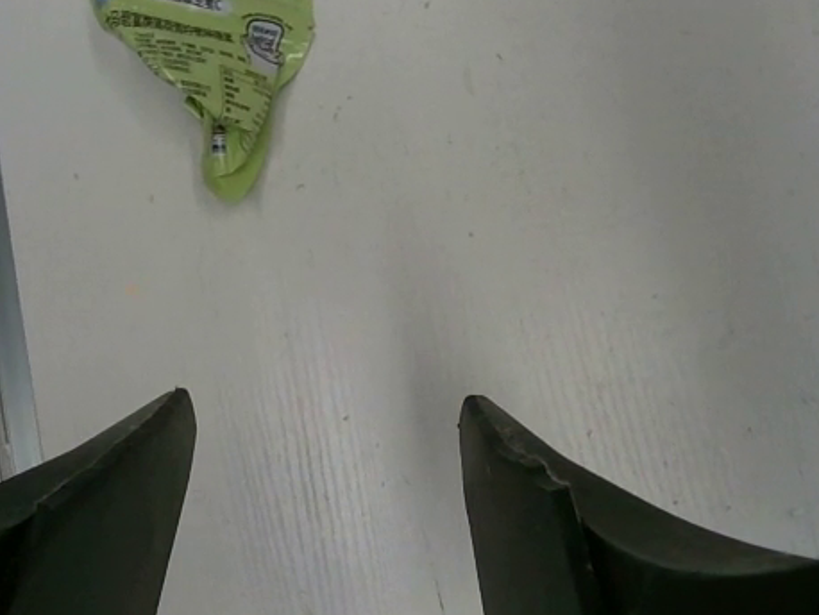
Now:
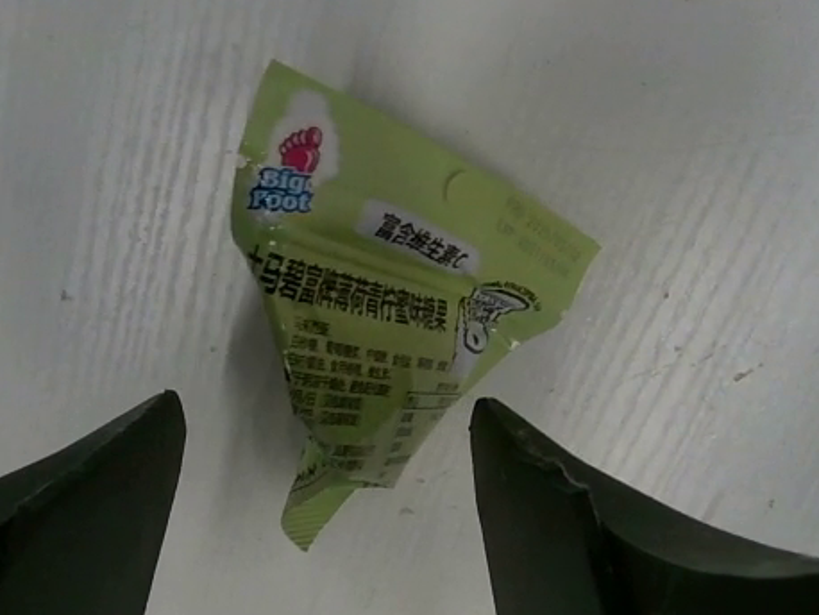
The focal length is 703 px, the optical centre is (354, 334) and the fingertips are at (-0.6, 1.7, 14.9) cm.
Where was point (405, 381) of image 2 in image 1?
[215, 59]
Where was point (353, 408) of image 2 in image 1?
[184, 65]
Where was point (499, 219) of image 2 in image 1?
out of view
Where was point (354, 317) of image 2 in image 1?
[168, 31]
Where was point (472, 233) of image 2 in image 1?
out of view
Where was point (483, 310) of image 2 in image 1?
[264, 44]
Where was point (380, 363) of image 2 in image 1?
[192, 48]
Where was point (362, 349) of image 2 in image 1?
[178, 42]
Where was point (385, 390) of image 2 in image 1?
[202, 60]
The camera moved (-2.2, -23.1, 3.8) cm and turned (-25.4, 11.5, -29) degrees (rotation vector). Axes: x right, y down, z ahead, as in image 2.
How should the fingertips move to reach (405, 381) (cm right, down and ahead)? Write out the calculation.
Match in image 1: (215, 59)
Lens distortion: small
Without the rotation = (215, 59) rotated by (25.4, -11.5, 29) degrees = (305, -531)
Disparity in y = -531 − 381 = -912 px
Pixels from centre = -531 − 334 = -865 px
Depth = (focal length × move down − pixels from centre × move ahead) / disparity = (703 × (-23.1) − (-865) × 3.8) / (-912) = (-16239.3 − (-3287)) / (-912) = -12952.3 / (-912) = 14.2 cm
Right of the camera = (x − centre x) × depth / focal length = (405 − 354) × 14.2 / 703 = 1.0 cm
Down from the camera = (y − centre y) × depth / focal length = (381 − 334) × 14.2 / 703 = 0.9 cm
Offset = (right, down, depth) − fingertips = (1.0, 0.9, 14.2) − (-0.6, 1.7, 14.9) = (1.6, -0.8, -0.7) cm
Is that point where the fingertips would close? maybe
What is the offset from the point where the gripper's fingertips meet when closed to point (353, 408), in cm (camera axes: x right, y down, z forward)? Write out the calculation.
Match in image 1: (184, 65)
Lens distortion: small
Without the rotation = (184, 65) rotated by (25.4, -11.5, 29) degrees = (261, -556)
Disparity in y = -556 − 408 = -964 px
Pixels from centre = -556 − 334 = -890 px
Depth = (focal length × move down − pixels from centre × move ahead) / disparity = (703 × (-23.1) − (-890) × 3.8) / (-964) = (-16239.3 − (-3382)) / (-964) = -12857.3 / (-964) = 13.3 cm
Right of the camera = (x − centre x) × depth / focal length = (353 − 354) × 13.3 / 703 = 0.0 cm
Down from the camera = (y − centre y) × depth / focal length = (408 − 334) × 13.3 / 703 = 1.4 cm
Offset = (right, down, depth) − fingertips = (0.0, 1.4, 13.3) − (-0.6, 1.7, 14.9) = (0.6, -0.3, -1.6) cm
Is that point where the fingertips would close? maybe
